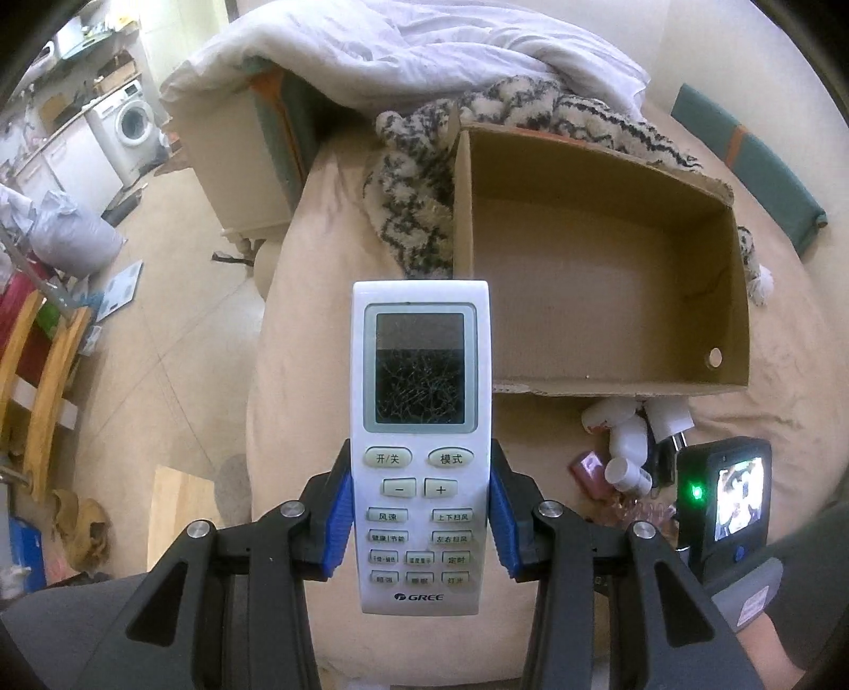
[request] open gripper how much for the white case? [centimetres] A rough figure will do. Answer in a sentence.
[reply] The physical width of the white case comes out to 4 cm.
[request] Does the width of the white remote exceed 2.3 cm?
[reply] Yes
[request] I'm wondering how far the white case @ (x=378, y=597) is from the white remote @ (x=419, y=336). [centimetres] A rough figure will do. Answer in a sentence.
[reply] The white case @ (x=378, y=597) lies at a distance from the white remote @ (x=419, y=336) of about 9 cm.
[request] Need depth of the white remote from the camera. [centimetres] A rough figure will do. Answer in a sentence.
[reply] The white remote sits 10 cm from the camera.
